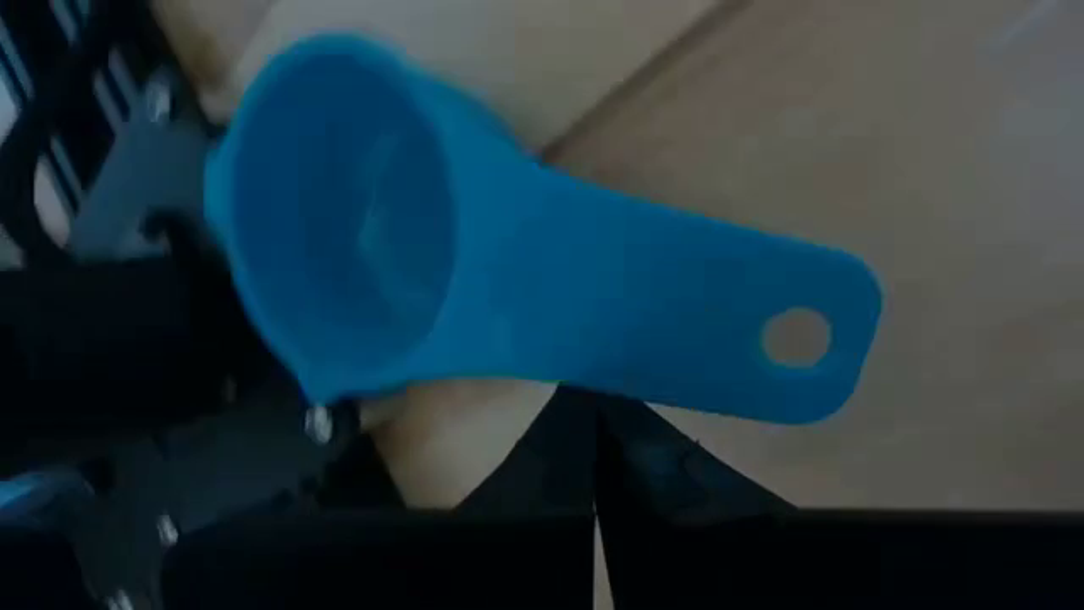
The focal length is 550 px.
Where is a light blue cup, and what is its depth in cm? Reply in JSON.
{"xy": [400, 185], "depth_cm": 13.8}
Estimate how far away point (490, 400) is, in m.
0.16
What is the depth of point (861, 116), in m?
0.10
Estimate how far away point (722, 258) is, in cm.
9.3
